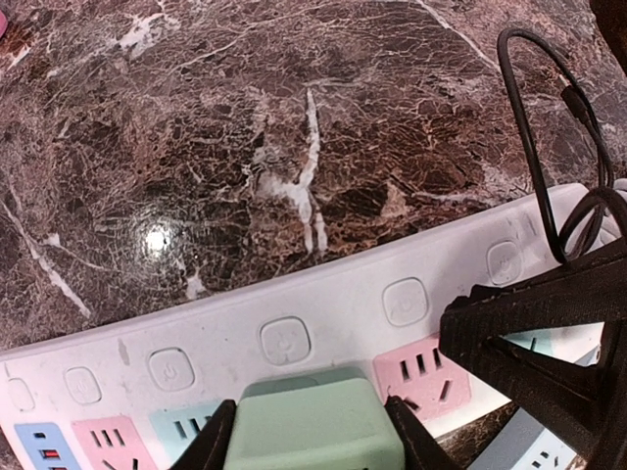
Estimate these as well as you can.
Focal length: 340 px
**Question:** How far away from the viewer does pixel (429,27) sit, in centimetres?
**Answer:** 14.0

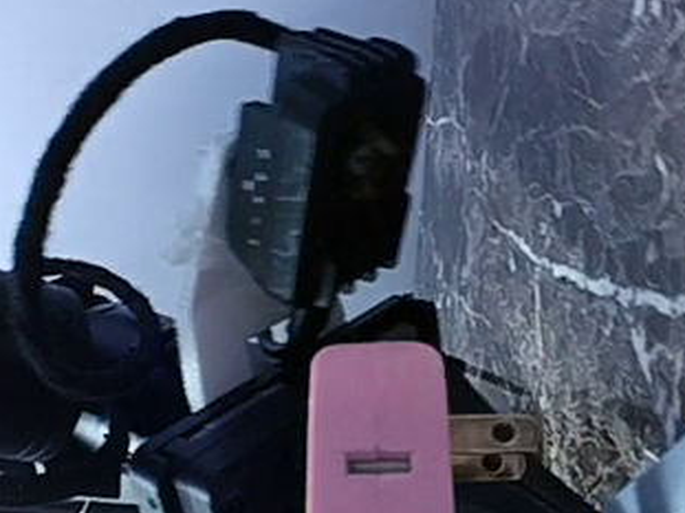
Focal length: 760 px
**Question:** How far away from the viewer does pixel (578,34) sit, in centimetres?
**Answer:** 27.4

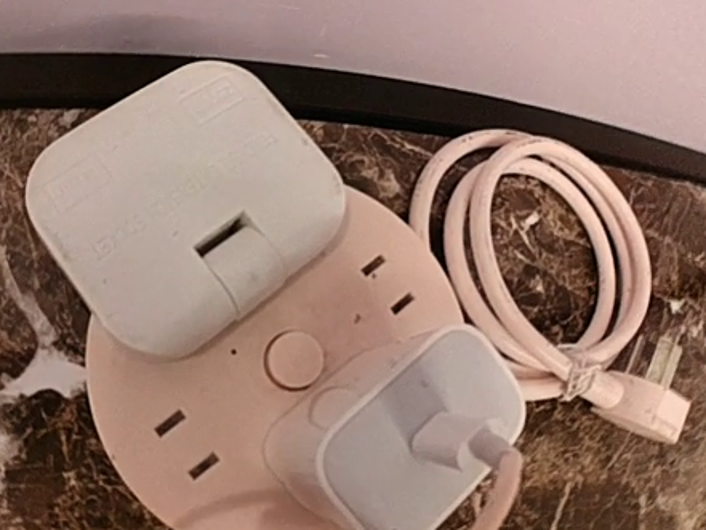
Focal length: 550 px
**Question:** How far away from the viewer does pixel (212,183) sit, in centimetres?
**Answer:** 11.8

